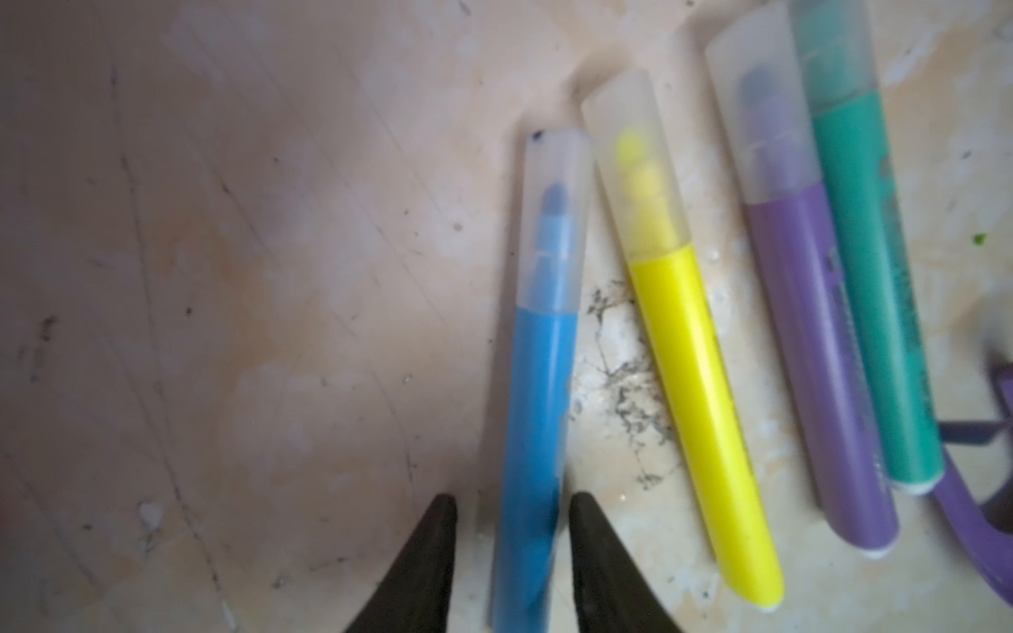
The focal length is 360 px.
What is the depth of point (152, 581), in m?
0.093
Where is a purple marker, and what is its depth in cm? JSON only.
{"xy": [751, 56], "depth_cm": 8.0}
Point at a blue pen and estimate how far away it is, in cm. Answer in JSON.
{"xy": [557, 154], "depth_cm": 7.7}
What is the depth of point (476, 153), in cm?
8.3
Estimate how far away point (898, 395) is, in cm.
9.1
